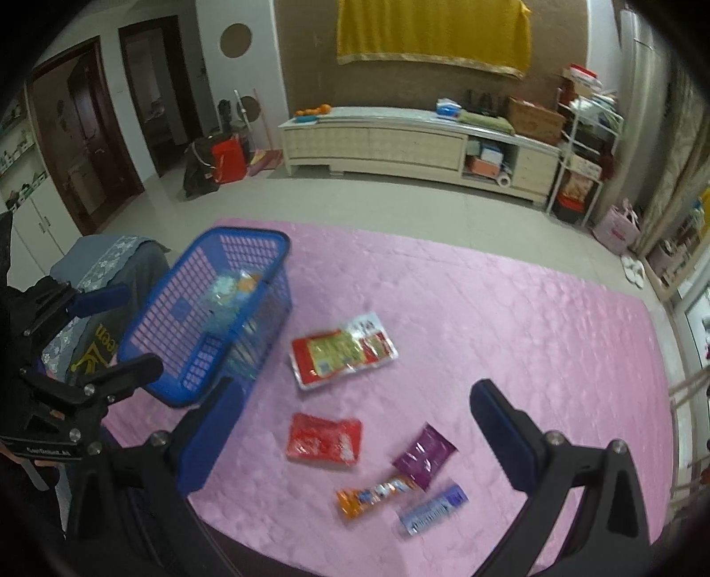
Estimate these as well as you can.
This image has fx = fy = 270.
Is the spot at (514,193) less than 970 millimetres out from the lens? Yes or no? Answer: no
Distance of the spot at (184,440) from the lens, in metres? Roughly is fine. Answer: The camera is 0.06 metres from the spot at (184,440).
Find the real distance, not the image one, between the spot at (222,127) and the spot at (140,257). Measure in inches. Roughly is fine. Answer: Best guess: 57 inches.
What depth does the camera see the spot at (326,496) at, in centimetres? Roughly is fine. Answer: The spot at (326,496) sits about 24 centimetres away.
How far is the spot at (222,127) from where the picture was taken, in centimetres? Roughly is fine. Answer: Around 146 centimetres.
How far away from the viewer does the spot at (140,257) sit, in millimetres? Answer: It's about 583 millimetres away.
